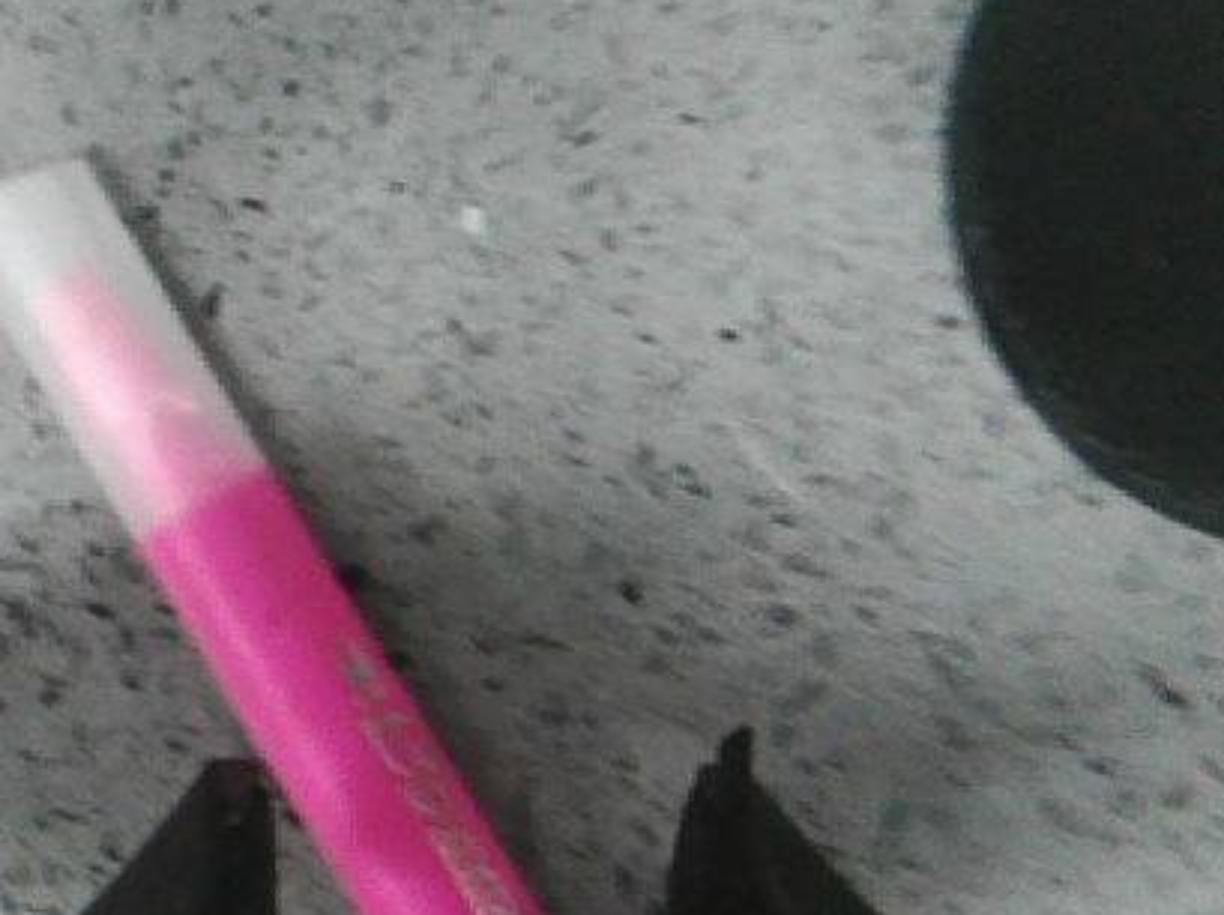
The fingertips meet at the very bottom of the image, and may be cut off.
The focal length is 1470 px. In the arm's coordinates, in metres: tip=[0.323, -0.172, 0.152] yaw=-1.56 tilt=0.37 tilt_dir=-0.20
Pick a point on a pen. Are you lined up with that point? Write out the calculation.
Pen: pixel (330, 752)
Spot straight below the gripper: (445, 792)
Gap right in the image ≈ -0.012 m
Gap up in the image ≈ 0.004 m
Image right, in the arm's axes = (cos(yaw), sin(yaw)) = (cos(-1.56), sin(-1.56)) = (0.011, -1.000)
Image up, in the arm's axes = (-sin(yaw), cos(yaw)) = (1.000, 0.011)
Move = gap right × image right + gap up × image up = -0.012 × (0.011, -1.000) + 0.004 × (1.000, 0.011) = (0.004, 0.012) m
Goal = tip + move = (0.323, -0.172) + (0.004, 0.012) = (0.327, -0.160) m
Distance to move = √(0.004² + 0.012²) = 0.013 m
Lined up (within 0.02 m)? 0.013 < 0.02, so yes
